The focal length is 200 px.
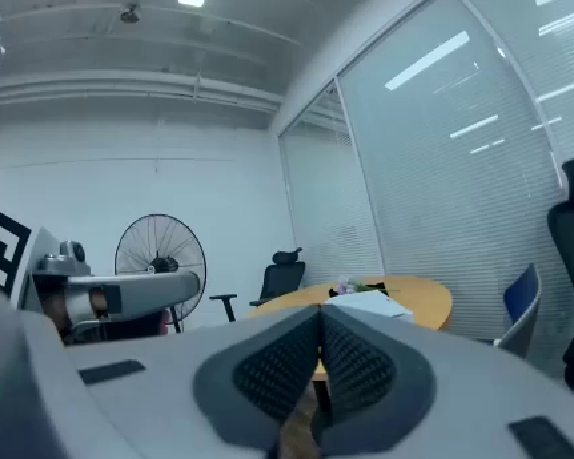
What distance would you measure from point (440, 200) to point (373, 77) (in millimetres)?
976

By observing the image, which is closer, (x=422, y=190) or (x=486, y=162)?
(x=486, y=162)

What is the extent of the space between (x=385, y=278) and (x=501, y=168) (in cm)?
90.1

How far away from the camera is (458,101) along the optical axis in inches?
26.12

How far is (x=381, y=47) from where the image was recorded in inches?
37.72

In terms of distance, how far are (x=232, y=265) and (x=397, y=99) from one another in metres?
2.05

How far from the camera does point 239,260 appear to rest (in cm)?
212.3

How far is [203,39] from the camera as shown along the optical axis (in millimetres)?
1693

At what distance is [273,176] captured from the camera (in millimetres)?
2452

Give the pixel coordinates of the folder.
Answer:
[365, 305]

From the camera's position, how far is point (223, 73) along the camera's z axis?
7.015ft

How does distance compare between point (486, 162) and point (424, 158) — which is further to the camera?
point (424, 158)

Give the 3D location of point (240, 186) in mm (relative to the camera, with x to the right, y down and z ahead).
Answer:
(-537, -475, 2257)

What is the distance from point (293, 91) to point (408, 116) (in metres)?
1.47

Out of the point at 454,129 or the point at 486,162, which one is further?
the point at 454,129

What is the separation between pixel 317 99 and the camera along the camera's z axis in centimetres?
163.2

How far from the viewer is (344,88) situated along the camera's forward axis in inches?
52.39

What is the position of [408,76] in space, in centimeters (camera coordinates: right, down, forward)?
(70.9, -93.4, 86.4)
